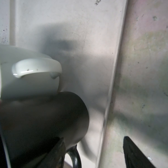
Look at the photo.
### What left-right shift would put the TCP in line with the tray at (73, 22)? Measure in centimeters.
2.9 cm left to line up with the tray at (73, 22).

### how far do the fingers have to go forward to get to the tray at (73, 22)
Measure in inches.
4.4 in forward.

